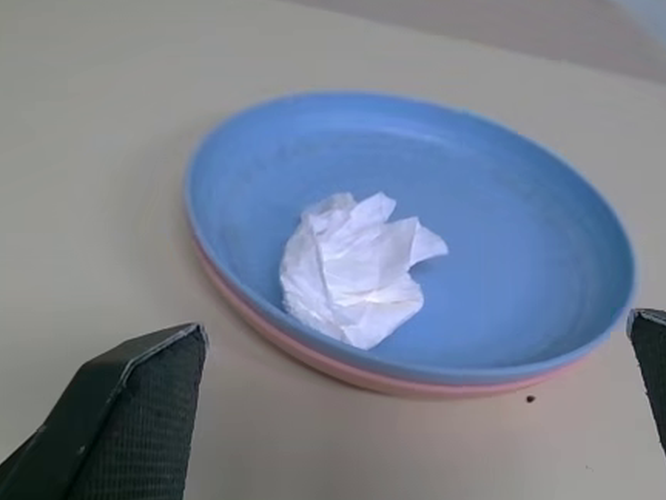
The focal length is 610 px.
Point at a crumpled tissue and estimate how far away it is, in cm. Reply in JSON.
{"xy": [356, 266], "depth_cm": 24.3}
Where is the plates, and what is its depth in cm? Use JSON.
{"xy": [518, 261], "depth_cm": 29.4}
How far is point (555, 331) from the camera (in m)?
0.258
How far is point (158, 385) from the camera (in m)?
0.079
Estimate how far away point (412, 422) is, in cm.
22.9
